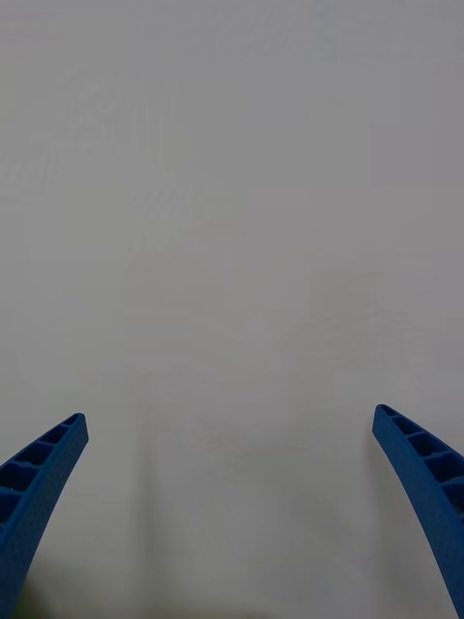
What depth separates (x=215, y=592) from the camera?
0.676 ft

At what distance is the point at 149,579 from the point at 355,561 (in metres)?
0.118

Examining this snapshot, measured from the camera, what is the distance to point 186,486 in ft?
0.656

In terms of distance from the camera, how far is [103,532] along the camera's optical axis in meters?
0.219

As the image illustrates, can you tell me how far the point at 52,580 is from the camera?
24.2 centimetres

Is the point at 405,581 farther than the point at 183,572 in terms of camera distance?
No

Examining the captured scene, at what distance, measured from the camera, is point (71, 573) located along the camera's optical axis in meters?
0.236

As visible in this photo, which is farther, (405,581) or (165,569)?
(165,569)

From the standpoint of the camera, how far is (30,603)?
0.828 ft

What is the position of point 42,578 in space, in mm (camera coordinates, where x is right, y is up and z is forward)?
(-123, -175, 244)

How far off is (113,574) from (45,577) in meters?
0.054

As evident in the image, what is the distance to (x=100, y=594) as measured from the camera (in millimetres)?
233

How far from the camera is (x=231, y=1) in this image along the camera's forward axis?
20.7 cm

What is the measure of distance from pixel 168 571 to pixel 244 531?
0.056 metres

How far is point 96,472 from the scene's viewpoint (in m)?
0.213

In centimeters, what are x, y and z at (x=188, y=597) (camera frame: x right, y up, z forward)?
(-2.4, -16.2, 21.2)

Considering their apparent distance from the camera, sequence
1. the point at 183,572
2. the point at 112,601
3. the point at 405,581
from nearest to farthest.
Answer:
the point at 405,581 < the point at 183,572 < the point at 112,601

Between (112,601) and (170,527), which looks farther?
(112,601)

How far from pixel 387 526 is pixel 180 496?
0.105m

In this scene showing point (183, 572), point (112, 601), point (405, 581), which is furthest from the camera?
point (112, 601)

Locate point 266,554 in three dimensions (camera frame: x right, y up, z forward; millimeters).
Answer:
(18, -125, 192)

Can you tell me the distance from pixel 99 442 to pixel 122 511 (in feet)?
0.135

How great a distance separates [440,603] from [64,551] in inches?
8.28
